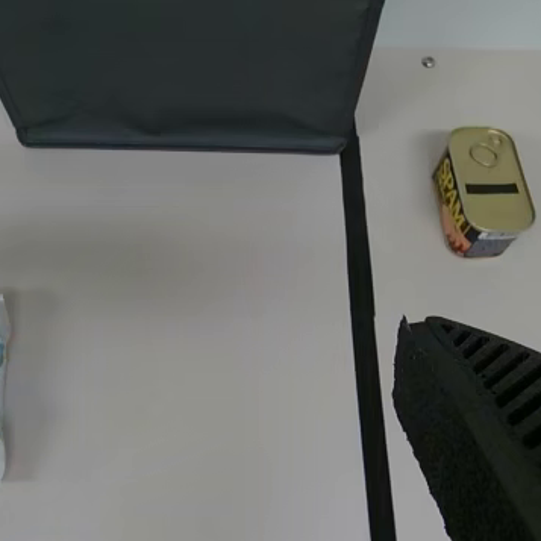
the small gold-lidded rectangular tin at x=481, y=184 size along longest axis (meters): 0.107
